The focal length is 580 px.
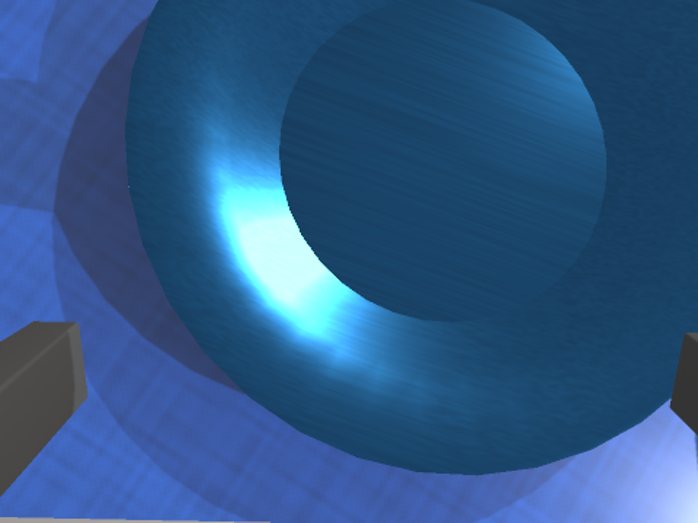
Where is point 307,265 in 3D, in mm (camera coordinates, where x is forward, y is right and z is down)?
(163, -12, 1)

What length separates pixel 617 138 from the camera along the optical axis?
17.5cm

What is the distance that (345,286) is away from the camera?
0.164 m

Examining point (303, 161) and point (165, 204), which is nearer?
point (165, 204)

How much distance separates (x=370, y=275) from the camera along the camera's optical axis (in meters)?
0.165

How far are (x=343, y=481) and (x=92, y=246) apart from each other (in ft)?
0.320

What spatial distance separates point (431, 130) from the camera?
6.77 inches

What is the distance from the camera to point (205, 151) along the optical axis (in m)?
0.156

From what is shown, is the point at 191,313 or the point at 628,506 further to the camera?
the point at 628,506

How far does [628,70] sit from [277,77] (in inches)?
4.16

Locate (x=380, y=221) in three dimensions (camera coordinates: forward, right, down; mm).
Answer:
(168, 9, -12)

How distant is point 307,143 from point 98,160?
0.061 meters

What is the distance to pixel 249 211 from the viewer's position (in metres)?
0.159

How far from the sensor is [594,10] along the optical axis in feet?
0.573

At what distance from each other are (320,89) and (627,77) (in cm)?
9.3

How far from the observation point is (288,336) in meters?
0.151
